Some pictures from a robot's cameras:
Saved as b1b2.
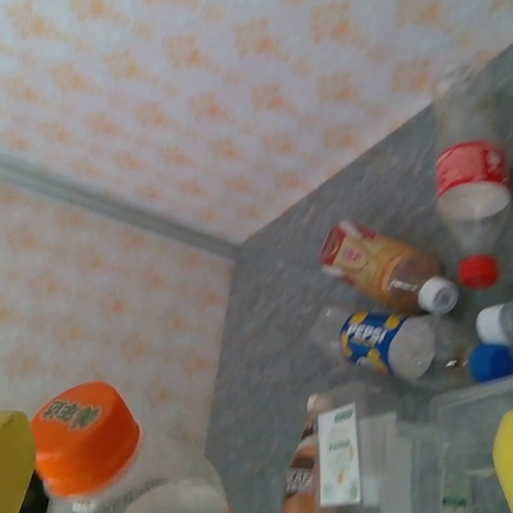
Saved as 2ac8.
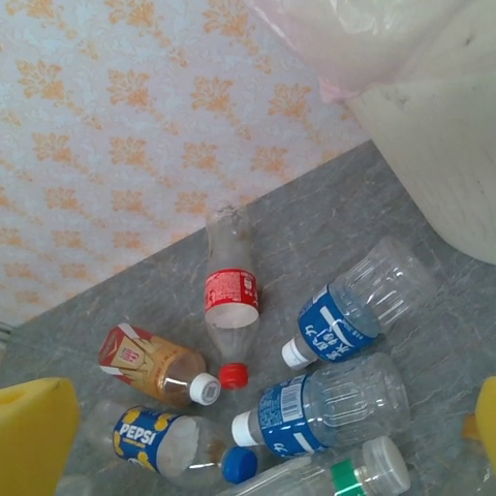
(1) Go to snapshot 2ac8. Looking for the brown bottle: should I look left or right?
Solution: left
